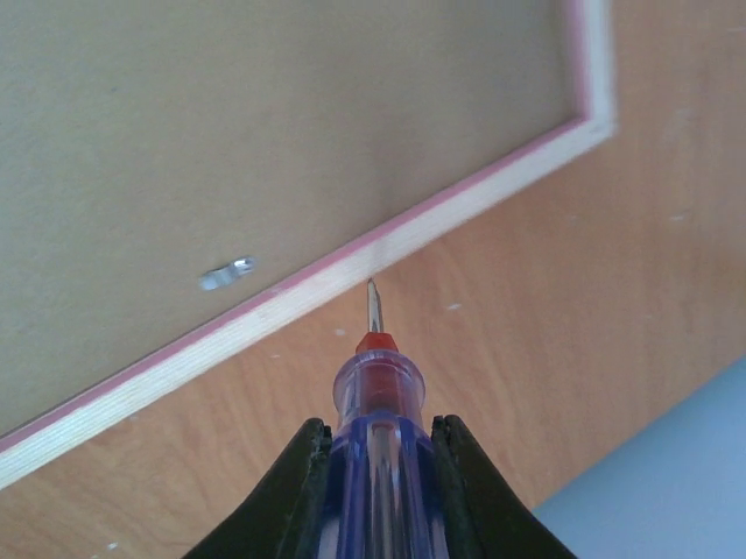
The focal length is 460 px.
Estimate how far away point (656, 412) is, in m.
0.41
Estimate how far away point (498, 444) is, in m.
0.34
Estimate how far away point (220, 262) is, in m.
0.20
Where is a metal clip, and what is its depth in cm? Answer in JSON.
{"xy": [224, 276], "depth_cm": 20.2}
